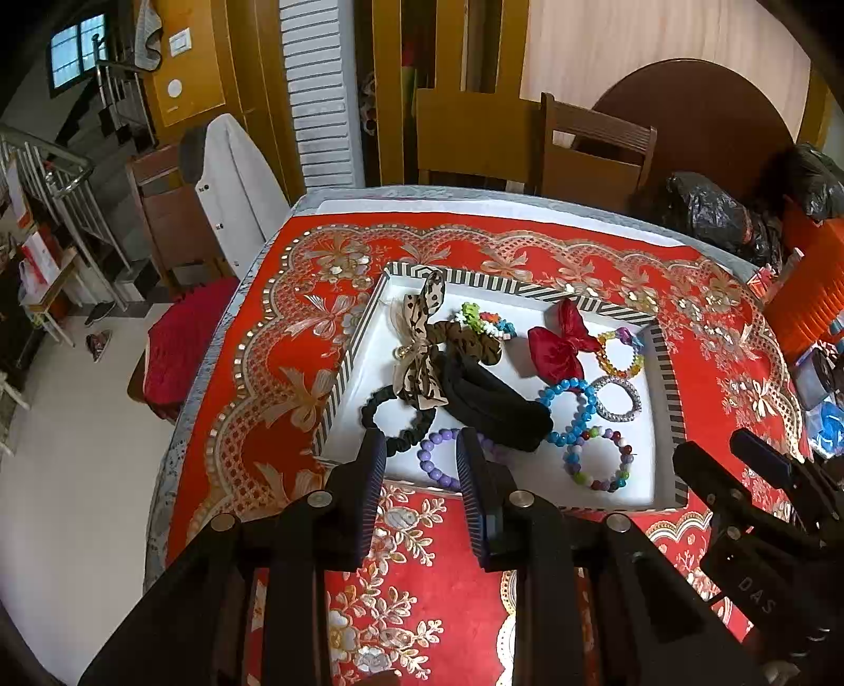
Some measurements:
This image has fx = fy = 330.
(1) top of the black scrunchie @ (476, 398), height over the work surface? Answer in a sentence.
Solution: It reaches 1.8 in.
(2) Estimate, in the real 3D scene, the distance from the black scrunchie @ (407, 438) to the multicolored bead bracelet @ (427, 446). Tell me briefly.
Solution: ~0.7 in
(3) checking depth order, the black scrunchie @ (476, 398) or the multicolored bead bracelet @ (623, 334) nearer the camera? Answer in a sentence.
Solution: Pretty sure it's the black scrunchie.
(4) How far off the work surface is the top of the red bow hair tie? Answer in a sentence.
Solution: It reaches 1.6 in.
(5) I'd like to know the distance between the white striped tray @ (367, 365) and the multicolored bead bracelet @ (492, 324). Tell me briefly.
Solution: ~5.5 in
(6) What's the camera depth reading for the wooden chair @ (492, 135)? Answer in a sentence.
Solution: That's 30.2 in.
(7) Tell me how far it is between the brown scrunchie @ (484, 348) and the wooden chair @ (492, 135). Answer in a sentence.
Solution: They're about 31.0 in apart.
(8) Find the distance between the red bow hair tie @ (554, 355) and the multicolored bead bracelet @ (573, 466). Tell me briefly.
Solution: ~4.2 in
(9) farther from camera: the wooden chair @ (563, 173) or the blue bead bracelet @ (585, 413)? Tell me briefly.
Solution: The wooden chair.
